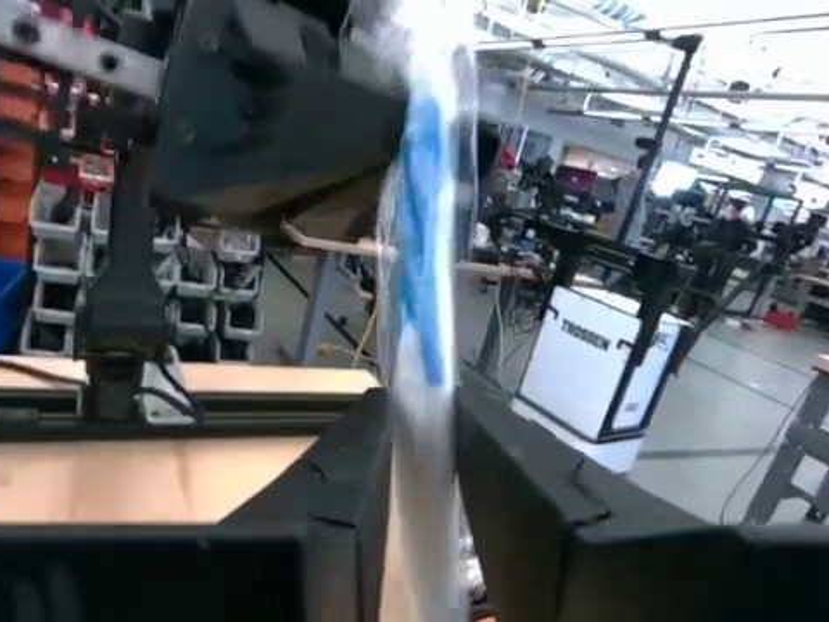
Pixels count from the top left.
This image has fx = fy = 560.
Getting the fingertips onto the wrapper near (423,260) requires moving 0 centimeters right, 3 centimeters up and 0 centimeters forward.
